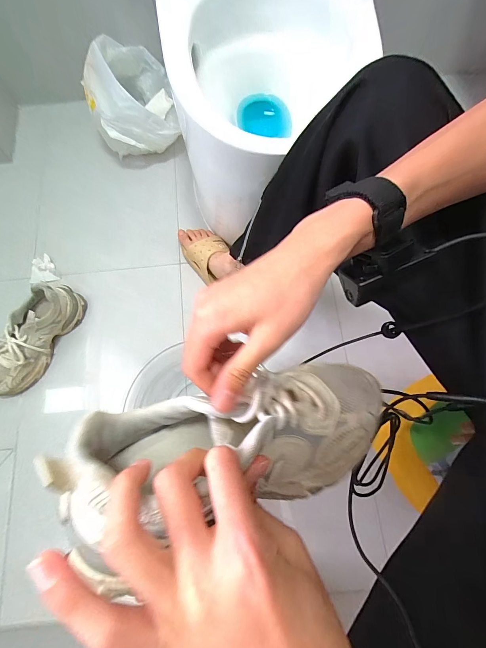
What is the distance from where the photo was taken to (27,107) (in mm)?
1016

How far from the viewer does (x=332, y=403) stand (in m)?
0.251

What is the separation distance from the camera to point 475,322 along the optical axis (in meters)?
0.333

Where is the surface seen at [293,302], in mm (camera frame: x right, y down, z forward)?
(35, -15, 206)

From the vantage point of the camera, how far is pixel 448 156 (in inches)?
8.73

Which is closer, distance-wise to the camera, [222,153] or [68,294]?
[222,153]

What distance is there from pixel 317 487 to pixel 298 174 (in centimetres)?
36.8

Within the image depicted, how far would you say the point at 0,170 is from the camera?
970 millimetres

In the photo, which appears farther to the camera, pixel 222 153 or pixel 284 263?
pixel 222 153

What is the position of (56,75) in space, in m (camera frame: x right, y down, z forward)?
(-0.597, -0.796, 0.967)

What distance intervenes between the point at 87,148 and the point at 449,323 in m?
1.179

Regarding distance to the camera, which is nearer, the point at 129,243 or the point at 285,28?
the point at 285,28

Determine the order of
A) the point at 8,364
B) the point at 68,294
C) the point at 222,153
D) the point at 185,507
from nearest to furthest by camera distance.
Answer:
1. the point at 185,507
2. the point at 222,153
3. the point at 8,364
4. the point at 68,294

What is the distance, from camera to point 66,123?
1.042 metres

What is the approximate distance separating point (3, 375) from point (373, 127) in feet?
2.762

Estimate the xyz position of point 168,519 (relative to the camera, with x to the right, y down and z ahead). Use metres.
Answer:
(-0.036, 0.094, 0.140)

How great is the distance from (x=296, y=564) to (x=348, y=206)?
0.747 ft

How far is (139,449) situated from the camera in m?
0.249

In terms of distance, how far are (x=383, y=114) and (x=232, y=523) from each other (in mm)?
384

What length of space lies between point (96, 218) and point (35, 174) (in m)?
0.322

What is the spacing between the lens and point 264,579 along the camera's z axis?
12.2 centimetres

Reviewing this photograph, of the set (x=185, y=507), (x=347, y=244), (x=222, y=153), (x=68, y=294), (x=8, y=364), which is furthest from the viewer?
(x=68, y=294)

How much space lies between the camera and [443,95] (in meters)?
0.305
